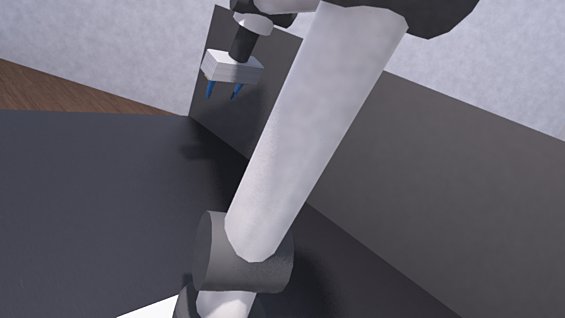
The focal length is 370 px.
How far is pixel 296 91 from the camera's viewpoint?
0.360m

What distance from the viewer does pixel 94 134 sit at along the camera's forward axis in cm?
104.6

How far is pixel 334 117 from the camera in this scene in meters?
0.360

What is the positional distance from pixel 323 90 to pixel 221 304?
343mm

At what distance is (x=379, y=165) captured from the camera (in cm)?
92.7

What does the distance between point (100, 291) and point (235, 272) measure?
244 mm

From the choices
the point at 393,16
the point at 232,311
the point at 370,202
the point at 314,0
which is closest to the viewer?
the point at 393,16

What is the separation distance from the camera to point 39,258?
0.595 meters

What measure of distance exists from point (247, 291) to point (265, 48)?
0.831 metres

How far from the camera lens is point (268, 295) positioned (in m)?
0.685

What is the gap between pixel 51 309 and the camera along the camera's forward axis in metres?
0.521

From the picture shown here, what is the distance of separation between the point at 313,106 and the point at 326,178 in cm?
69.6

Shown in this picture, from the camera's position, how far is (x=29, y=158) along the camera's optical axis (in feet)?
2.747

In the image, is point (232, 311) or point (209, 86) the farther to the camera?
point (209, 86)

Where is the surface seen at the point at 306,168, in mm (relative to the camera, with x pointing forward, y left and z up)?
(397, -25, -10)

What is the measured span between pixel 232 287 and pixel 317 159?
225 millimetres

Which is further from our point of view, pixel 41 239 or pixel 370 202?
pixel 370 202

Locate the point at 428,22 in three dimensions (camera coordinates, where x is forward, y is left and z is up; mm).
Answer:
(311, -121, 113)

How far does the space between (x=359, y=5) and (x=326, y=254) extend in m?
0.668

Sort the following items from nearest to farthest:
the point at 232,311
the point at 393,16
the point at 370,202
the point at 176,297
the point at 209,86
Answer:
1. the point at 393,16
2. the point at 232,311
3. the point at 176,297
4. the point at 209,86
5. the point at 370,202

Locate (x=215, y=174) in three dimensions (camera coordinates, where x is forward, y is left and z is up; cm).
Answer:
(106.4, 18.9, -4.4)

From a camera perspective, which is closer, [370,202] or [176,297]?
[176,297]

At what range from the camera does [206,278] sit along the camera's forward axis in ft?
1.550
